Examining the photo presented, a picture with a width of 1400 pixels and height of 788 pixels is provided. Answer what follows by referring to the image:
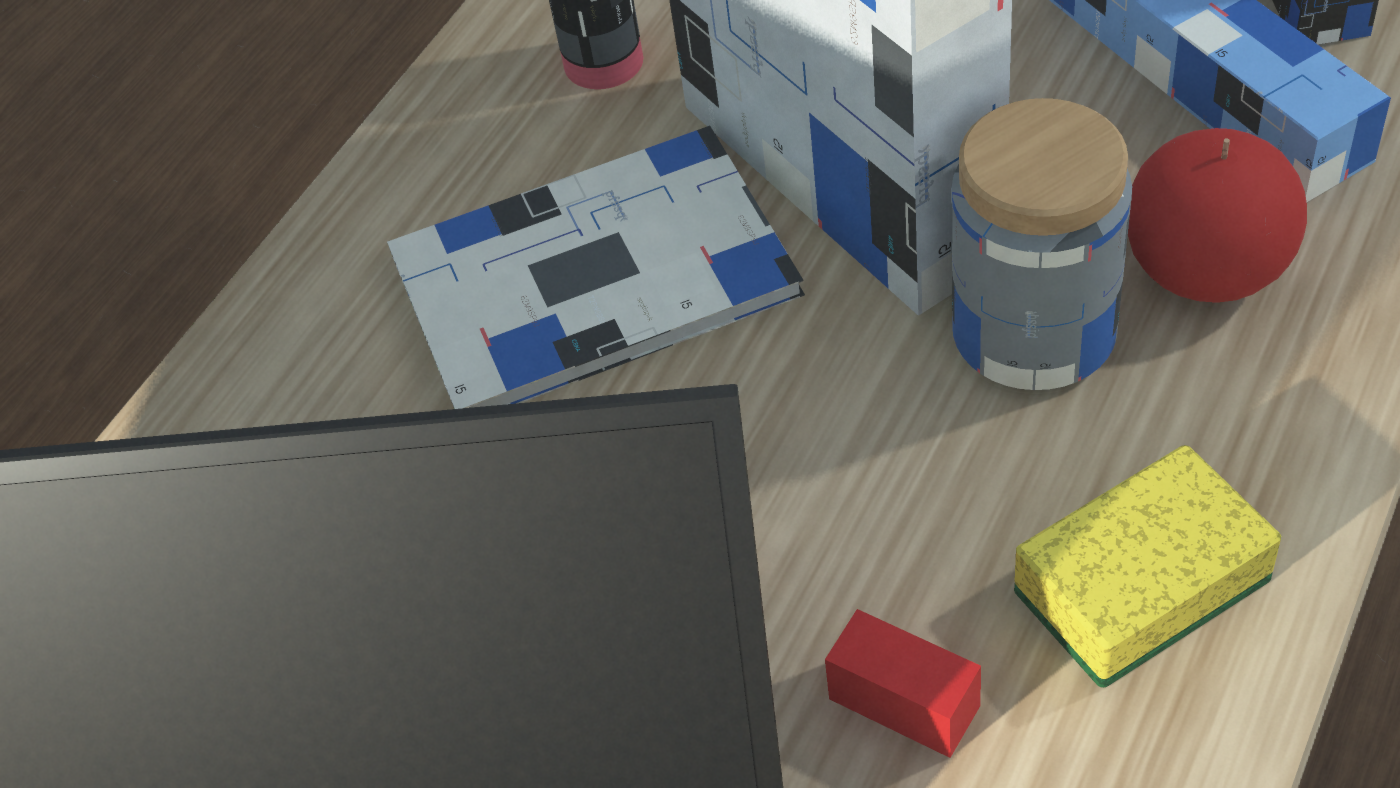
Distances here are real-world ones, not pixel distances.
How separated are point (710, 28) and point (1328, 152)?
0.964 feet

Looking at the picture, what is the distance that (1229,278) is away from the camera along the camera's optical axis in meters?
0.806

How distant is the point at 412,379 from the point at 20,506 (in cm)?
28.2

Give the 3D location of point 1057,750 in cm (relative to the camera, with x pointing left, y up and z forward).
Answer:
(-13.9, -13.8, 71.8)

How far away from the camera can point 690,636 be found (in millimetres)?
624

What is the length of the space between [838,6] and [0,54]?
1595 millimetres

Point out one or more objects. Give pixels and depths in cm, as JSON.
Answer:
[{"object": "sponge", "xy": [1145, 564], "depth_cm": 72.7}, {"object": "block", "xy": [903, 682], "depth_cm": 70.8}]

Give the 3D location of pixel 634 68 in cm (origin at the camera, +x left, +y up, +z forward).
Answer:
(3.5, 17.2, 98.2)

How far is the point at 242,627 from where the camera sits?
62.6 cm

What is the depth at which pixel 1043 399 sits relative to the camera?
823 millimetres

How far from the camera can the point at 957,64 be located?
75.7cm

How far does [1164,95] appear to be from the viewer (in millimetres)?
933

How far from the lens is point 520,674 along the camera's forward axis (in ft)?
2.074

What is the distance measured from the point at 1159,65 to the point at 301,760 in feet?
1.789

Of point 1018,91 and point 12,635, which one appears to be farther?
point 1018,91

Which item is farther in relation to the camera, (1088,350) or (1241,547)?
(1088,350)

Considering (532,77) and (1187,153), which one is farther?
(532,77)

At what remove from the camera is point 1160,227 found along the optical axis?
80.8 centimetres
